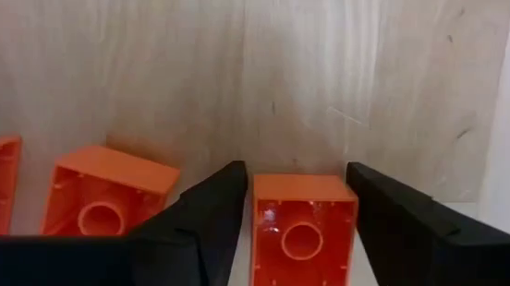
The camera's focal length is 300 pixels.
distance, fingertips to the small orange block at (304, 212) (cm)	2.3
